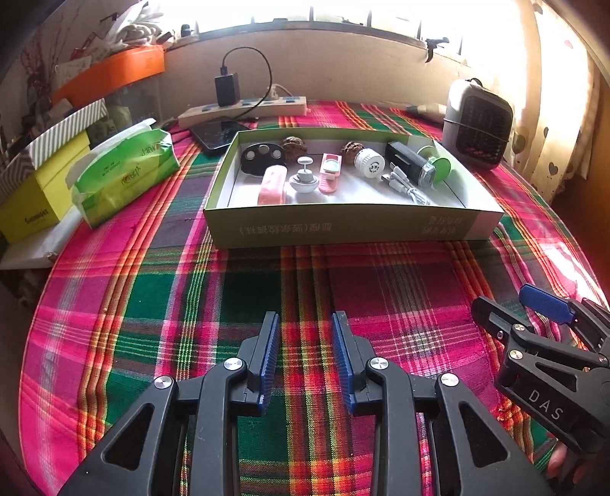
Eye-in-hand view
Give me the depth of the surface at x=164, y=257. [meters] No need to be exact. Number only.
0.16
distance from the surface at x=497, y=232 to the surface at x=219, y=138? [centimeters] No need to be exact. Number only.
36
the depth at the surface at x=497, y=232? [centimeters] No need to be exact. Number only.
18
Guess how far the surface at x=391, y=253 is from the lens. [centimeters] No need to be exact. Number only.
16
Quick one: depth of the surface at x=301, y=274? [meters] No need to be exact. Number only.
0.15
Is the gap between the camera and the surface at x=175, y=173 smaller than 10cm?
no
